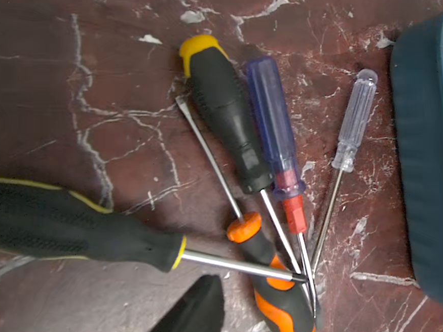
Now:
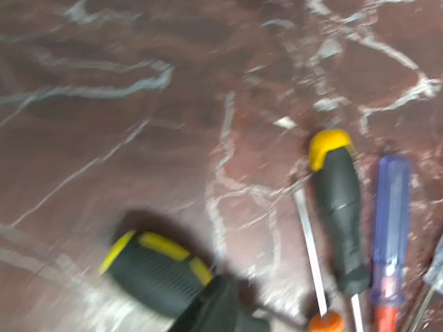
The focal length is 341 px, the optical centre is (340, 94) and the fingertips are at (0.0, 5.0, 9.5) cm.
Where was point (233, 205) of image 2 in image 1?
[109, 134]
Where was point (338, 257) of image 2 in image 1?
[239, 161]
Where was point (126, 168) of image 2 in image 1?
out of view
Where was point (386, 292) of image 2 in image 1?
[290, 184]
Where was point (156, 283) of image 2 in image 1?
[21, 221]
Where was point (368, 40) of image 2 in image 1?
out of view
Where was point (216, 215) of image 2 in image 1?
[90, 147]
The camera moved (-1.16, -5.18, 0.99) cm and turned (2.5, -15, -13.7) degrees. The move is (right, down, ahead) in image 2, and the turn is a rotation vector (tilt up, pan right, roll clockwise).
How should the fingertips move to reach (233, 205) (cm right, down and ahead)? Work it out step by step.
Match in image 1: (109, 134)
Lens distortion: small
Corrected for the turn = (109, 134) rotated by (-2.5, 15, 13.7) degrees = (217, 104)
Disparity in y = 104 - 205 = -101 px
Pixels from centre = 104 - 94 = 10 px
Depth = (focal length * move down - pixels from centre * move ahead) / disparity = (341 * (-5.18) - 10 * 0.99) / (-101) = (-1766.38 - 9.9) / (-101) = -1776.28 / (-101) = 17.6 cm
Right of the camera ~ -5.5 cm
Down from the camera ~ 5.4 cm
From the fingertips = (right, down, depth) - fingertips = (-5.5, 5.4, 17.6) - (0.0, 5.0, 9.5) = (-5.5, 0.4, 8.1) cm
Between the fingers? no
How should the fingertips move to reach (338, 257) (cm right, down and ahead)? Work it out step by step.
Match in image 1: (239, 161)
Lens distortion: small
Corrected for the turn = (239, 161) rotated by (-2.5, 15, 13.7) degrees = (316, 158)
Disparity in y = 158 - 257 = -99 px
Pixels from centre = 158 - 94 = 64 px
Depth = (focal length * move down - pixels from centre * move ahead) / disparity = (341 * (-5.18) - 64 * 0.99) / (-99) = (-1766.38 - 63.36) / (-99) = -1829.74 / (-99) = 18.5 cm
Right of the camera ~ -0.1 cm
Down from the camera ~ 8.3 cm
From the fingertips = (right, down, depth) - fingertips = (-0.1, 8.3, 18.5) - (0.0, 5.0, 9.5) = (-0.1, 3.3, 9.0) cm
Between the fingers? no
